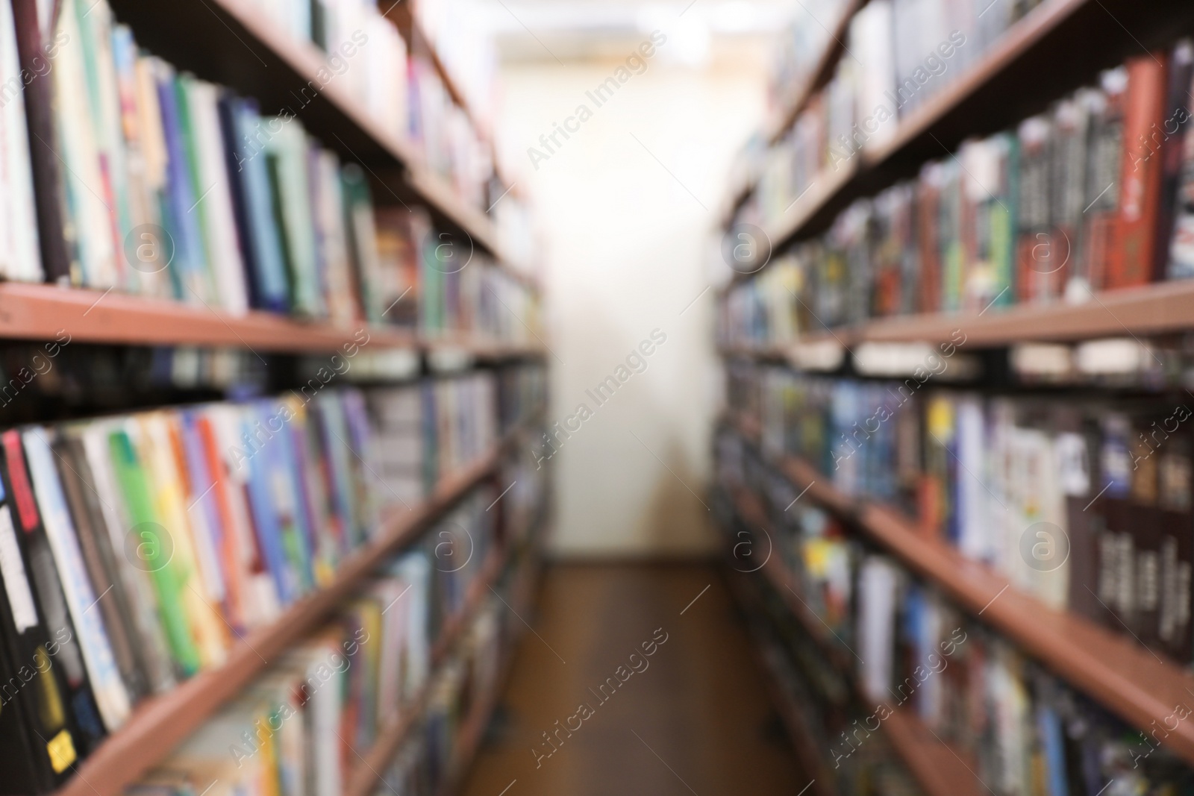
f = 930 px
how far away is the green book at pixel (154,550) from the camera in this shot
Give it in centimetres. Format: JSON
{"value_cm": 73.9}
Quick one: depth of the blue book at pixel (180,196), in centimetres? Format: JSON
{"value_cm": 80.1}
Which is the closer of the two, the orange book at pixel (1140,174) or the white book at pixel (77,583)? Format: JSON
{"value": "white book"}
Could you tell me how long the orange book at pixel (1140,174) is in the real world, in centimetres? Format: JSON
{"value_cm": 19.6}
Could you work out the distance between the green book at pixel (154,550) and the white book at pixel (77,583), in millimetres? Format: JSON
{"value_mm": 82}
